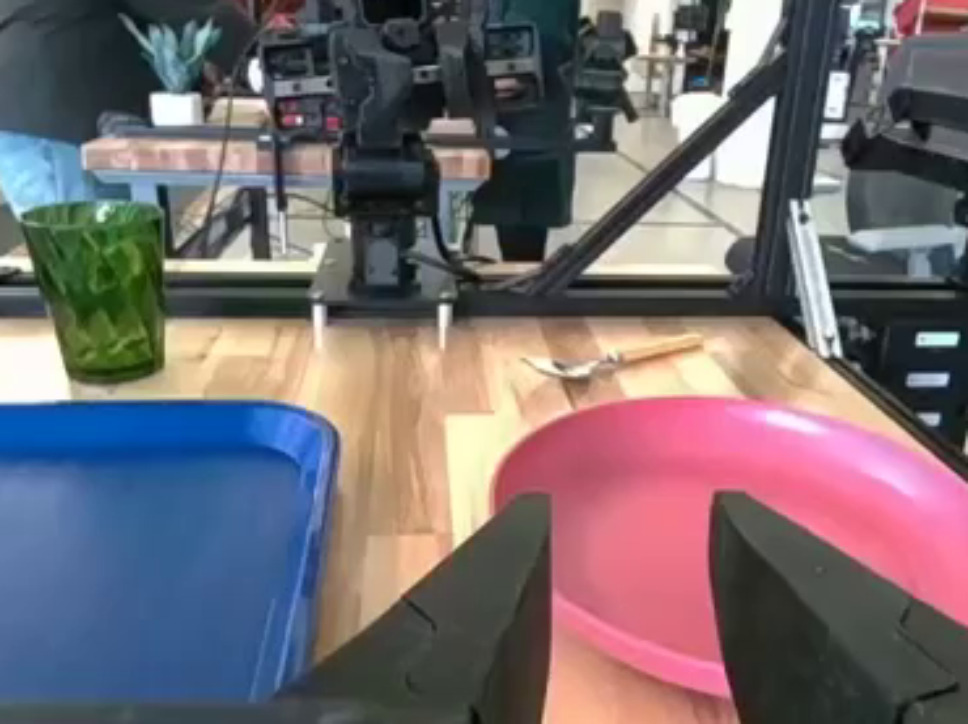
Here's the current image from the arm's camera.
Relative to the camera, the cup at (x=95, y=239) sits at a depth of 0.565 meters.
The longest side of the cup at (x=95, y=239) is approximately 0.130 meters.
